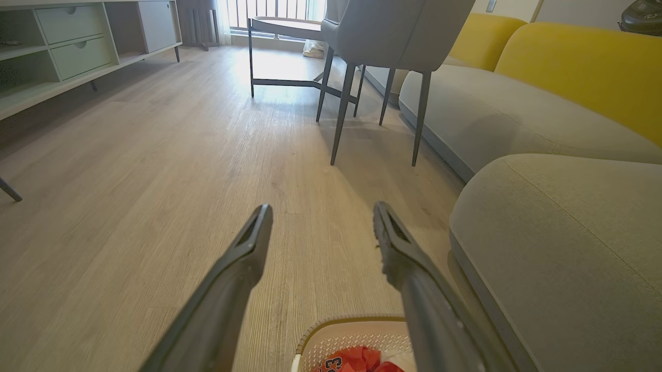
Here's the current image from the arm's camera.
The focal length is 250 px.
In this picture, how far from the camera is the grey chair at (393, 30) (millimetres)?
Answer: 819
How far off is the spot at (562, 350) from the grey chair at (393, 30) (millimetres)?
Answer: 888
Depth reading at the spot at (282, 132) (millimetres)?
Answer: 1288
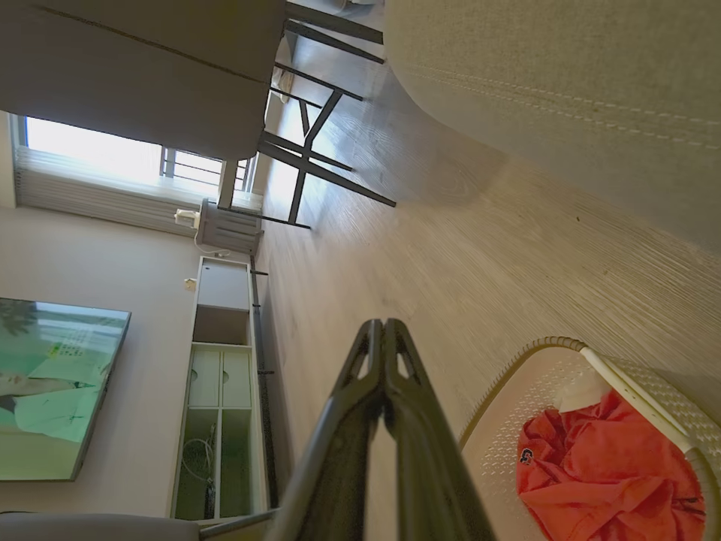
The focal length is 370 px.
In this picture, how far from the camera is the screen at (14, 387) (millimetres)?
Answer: 1872
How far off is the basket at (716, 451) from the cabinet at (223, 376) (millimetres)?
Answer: 1994
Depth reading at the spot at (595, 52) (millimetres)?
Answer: 170
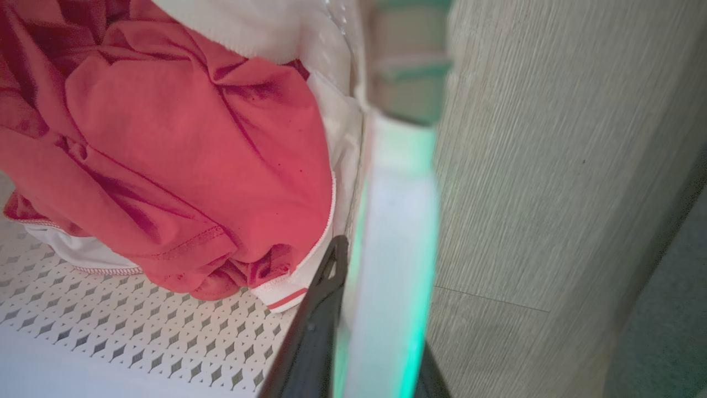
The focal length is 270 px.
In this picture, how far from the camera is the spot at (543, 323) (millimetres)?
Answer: 199
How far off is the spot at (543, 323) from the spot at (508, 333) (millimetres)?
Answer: 25
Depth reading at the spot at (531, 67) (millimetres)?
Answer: 162
